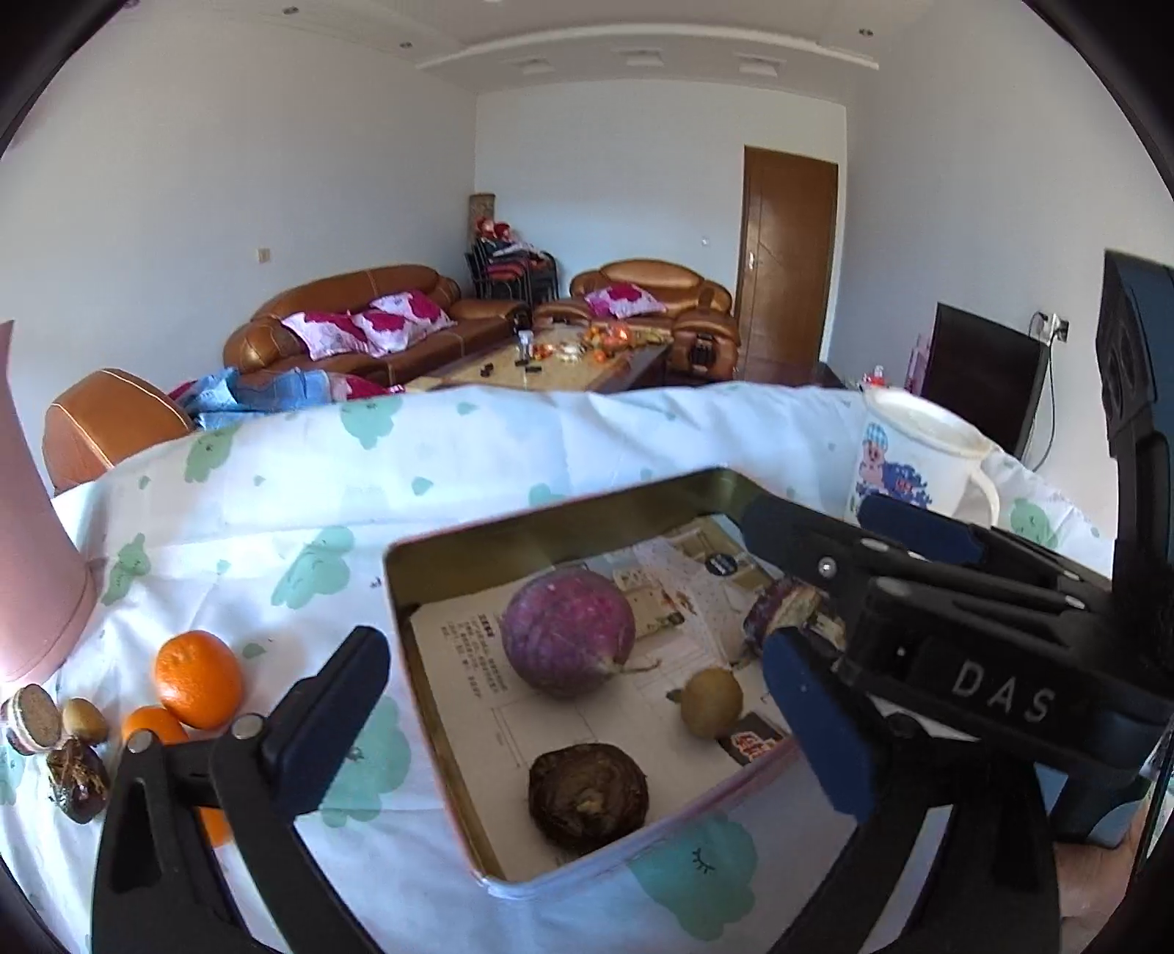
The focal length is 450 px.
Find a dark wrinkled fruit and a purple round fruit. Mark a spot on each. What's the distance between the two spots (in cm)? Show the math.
Dark wrinkled fruit: pixel (588, 793), depth ≈ 11.3 cm
Purple round fruit: pixel (569, 627), depth ≈ 15.4 cm
Difference in the image plane ≈ 4.3 cm
Depth difference = 15.4 − 11.3 = 4.1 cm
Straight-line distance = √(difference in the image plane² + depth difference²) = √(4.3² + 4.1²) = 5.9 cm
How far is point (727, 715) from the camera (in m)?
0.146
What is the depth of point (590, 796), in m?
0.112
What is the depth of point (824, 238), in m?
3.132
